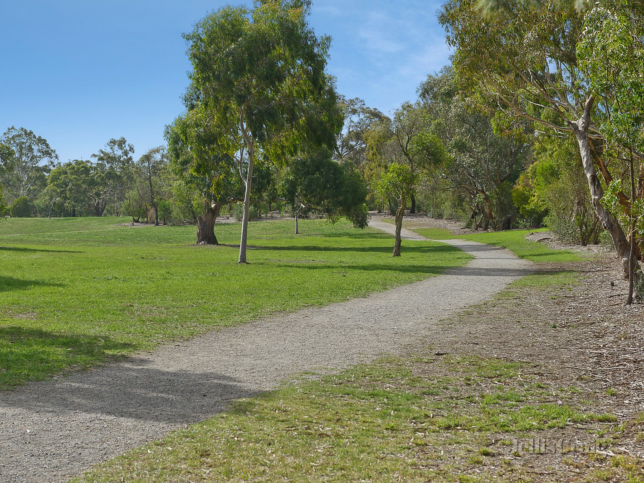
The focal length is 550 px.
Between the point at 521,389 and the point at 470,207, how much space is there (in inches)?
1907

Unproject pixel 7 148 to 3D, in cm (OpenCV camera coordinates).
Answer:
(-2185, -644, 3861)

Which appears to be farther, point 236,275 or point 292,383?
point 236,275

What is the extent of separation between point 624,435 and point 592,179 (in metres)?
10.4

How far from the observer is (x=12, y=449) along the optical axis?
4763 millimetres

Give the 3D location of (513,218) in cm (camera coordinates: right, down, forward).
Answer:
(1699, -202, 4910)

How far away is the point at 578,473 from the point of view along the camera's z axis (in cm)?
438

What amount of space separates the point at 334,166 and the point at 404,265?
1618 centimetres

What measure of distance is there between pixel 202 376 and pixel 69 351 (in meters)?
2.58

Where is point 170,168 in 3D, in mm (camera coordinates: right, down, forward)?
(-10266, -4989, 37613)

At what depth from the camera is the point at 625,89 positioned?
8.79 metres

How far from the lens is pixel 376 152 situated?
53.6 meters

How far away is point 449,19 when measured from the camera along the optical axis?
17355 mm

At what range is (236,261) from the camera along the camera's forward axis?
998 inches

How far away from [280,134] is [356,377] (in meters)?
18.9

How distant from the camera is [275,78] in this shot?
2192cm

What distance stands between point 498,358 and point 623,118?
14.1 ft

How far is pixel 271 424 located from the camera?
17.7 ft

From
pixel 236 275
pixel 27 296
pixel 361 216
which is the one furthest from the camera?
pixel 361 216

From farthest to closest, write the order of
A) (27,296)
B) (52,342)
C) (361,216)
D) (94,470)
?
(361,216), (27,296), (52,342), (94,470)

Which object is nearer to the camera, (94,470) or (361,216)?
(94,470)

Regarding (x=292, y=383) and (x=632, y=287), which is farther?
(x=632, y=287)

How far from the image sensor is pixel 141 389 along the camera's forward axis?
6620 mm
